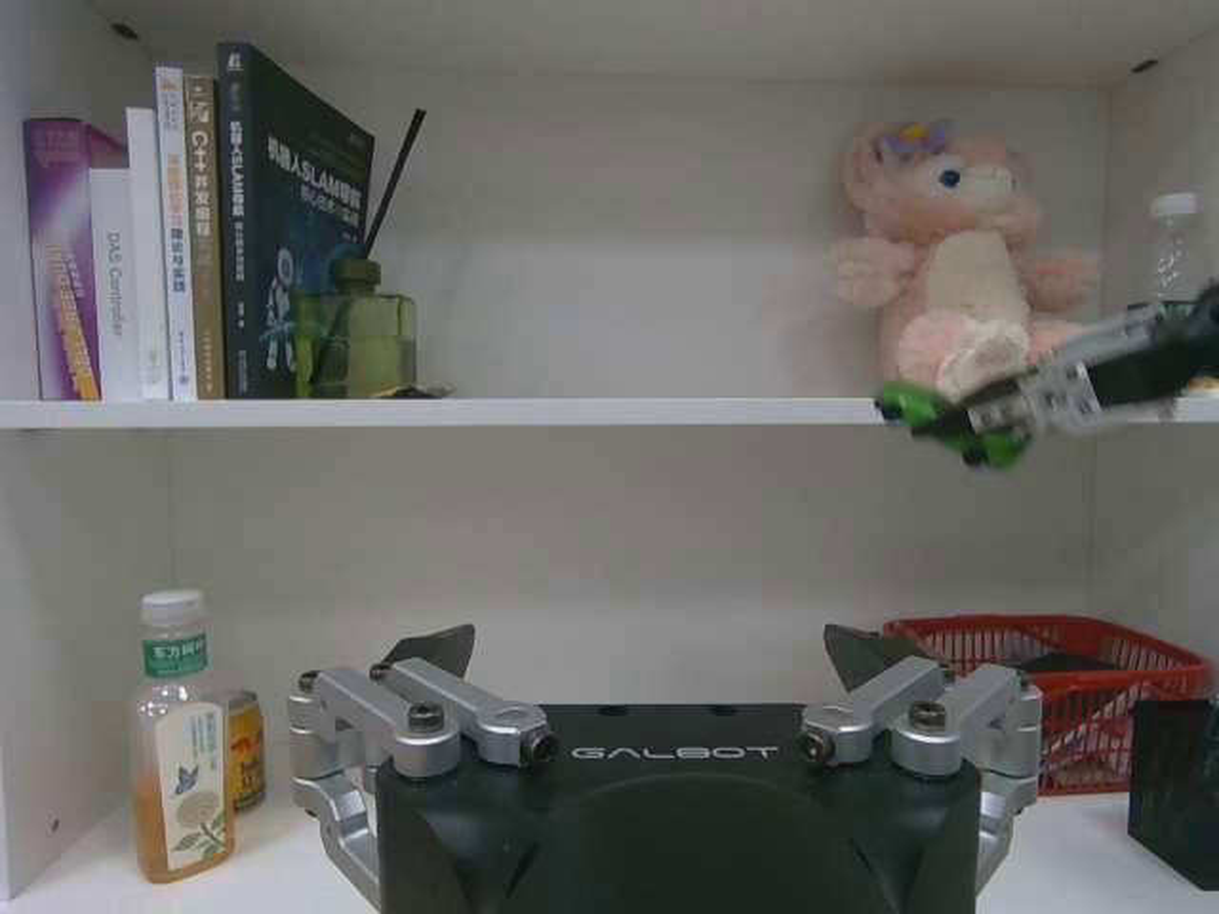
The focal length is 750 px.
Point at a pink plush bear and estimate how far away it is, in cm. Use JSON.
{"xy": [949, 267], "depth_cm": 66.7}
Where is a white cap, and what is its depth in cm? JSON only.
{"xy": [166, 608], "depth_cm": 54.1}
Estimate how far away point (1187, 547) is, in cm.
69.1
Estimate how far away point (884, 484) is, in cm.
79.5
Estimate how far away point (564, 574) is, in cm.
77.7
